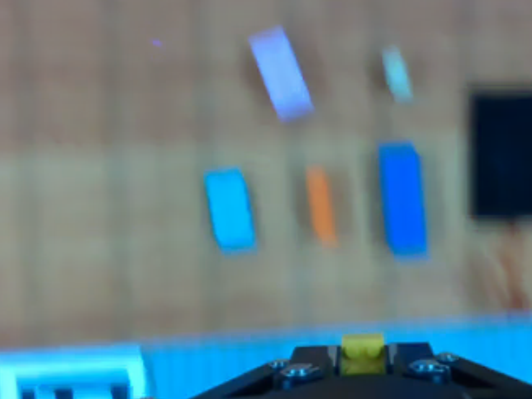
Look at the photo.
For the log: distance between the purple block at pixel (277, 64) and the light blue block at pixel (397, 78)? roughly 5.3 cm
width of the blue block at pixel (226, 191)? That'd be about 1.7 cm.
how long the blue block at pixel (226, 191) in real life It comes to about 3.7 cm.
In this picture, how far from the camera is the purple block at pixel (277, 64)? Around 32.3 cm.
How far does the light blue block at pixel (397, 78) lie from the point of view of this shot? I'd estimate 32.2 cm.
